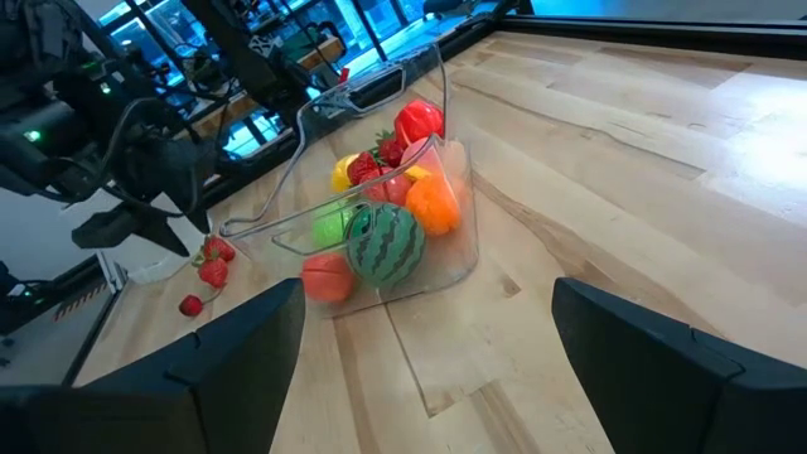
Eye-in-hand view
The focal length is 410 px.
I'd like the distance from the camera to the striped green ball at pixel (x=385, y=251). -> ~0.287 m
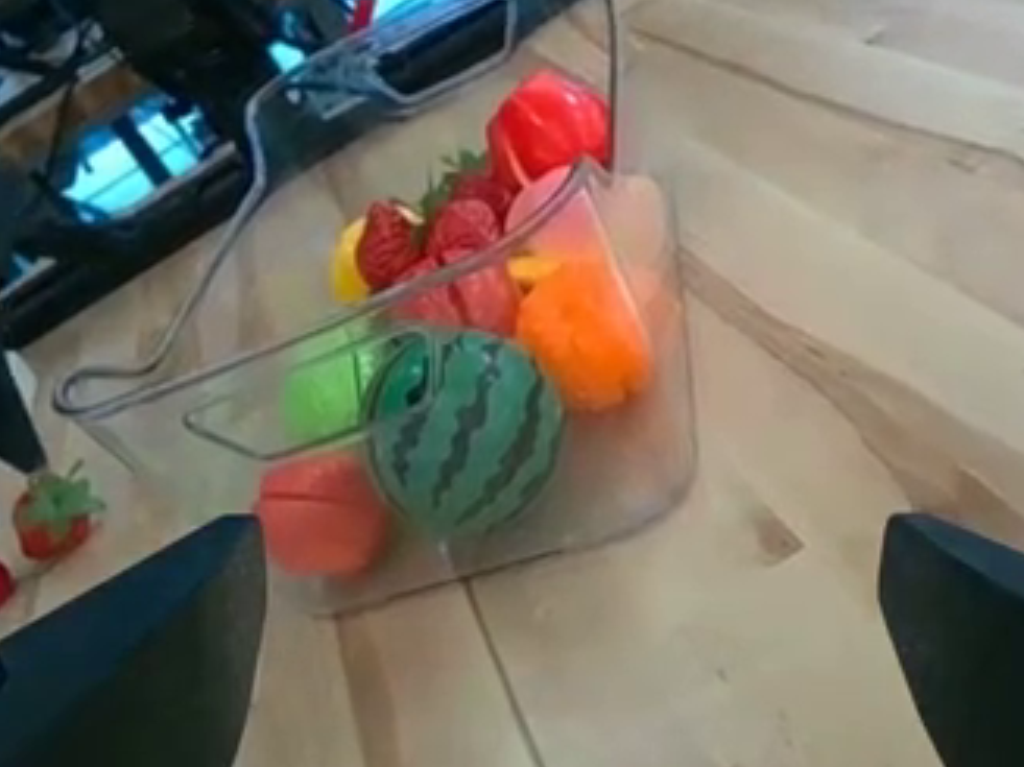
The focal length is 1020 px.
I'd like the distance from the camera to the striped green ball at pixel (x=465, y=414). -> ~0.287 m
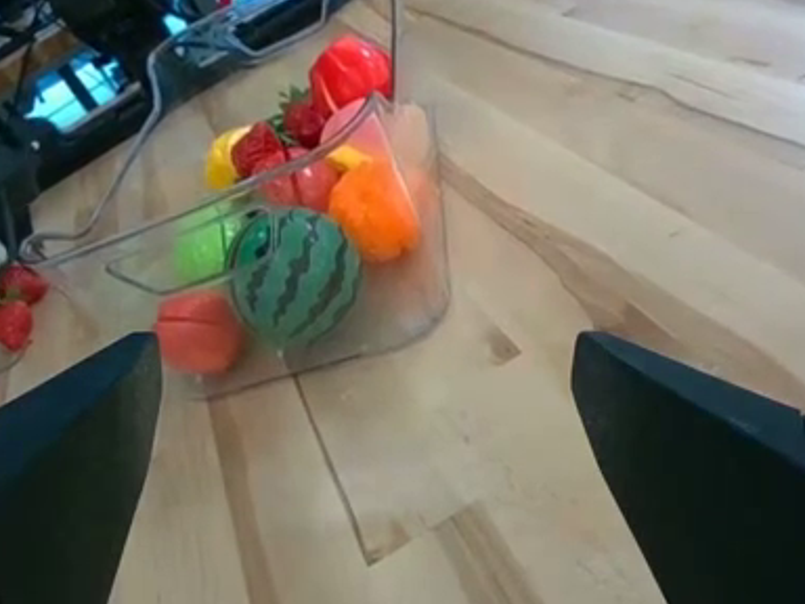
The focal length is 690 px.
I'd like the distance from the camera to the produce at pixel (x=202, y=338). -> ~0.317 m
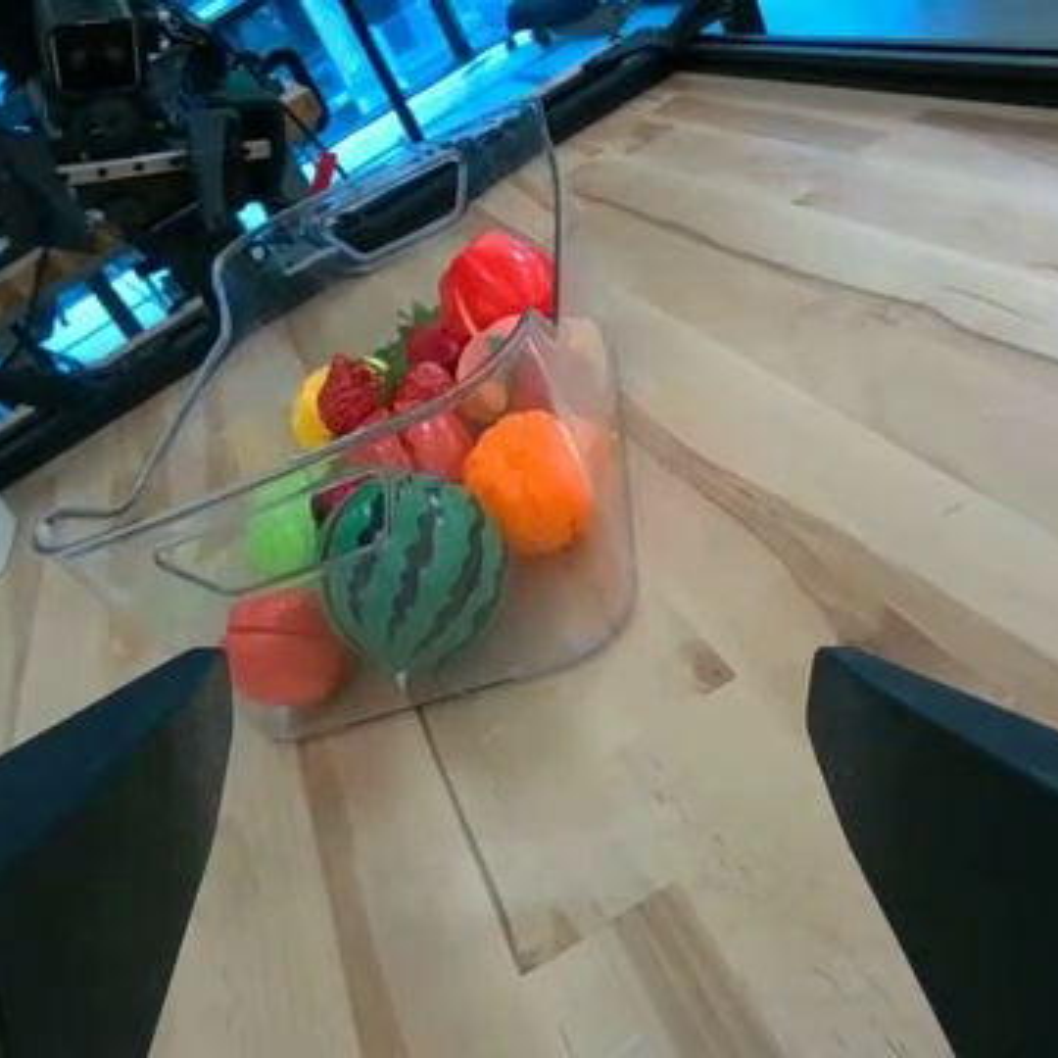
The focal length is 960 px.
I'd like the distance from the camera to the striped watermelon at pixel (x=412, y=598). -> ~0.289 m
